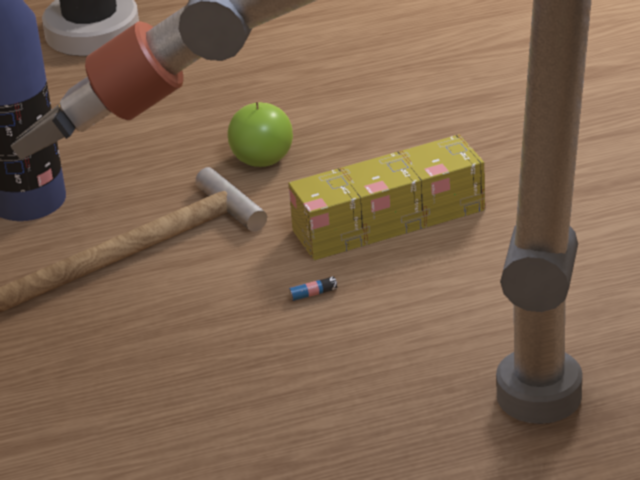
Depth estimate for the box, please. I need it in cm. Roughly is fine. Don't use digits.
two hundred seven centimetres
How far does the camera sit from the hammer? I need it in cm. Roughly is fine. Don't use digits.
two hundred ten centimetres
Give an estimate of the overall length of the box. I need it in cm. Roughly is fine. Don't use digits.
twenty-two centimetres
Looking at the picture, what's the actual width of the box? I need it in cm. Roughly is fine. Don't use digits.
nine centimetres
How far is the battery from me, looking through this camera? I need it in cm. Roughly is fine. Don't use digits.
two hundred two centimetres
